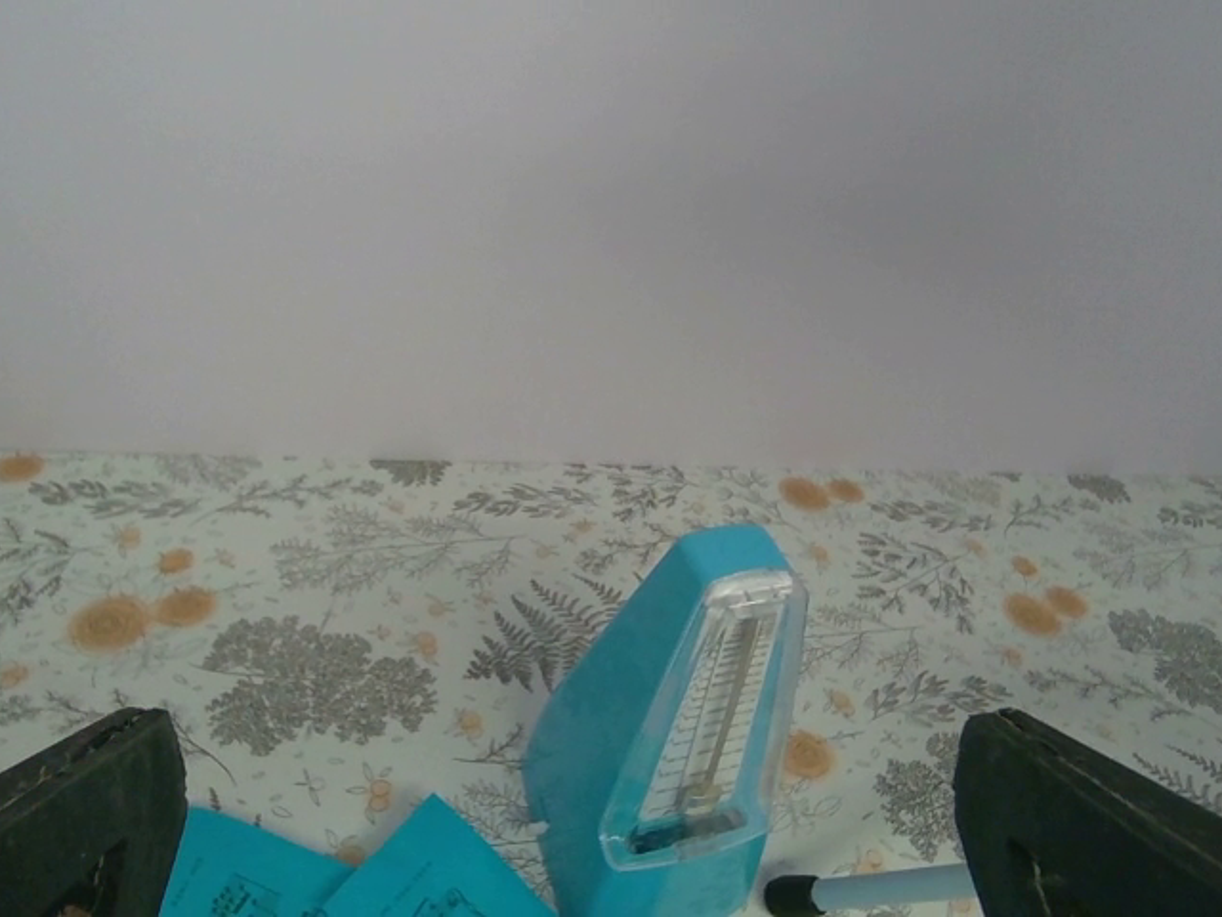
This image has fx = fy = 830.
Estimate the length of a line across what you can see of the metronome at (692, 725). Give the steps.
Real size: about 10.8 cm
Edges: (552, 698), (784, 744)
Apparent size = sqrt((784 - 552)^2 + (744 - 698)^2) = 237 px
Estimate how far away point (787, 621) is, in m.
0.305
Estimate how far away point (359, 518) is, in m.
0.561
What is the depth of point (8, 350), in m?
0.515
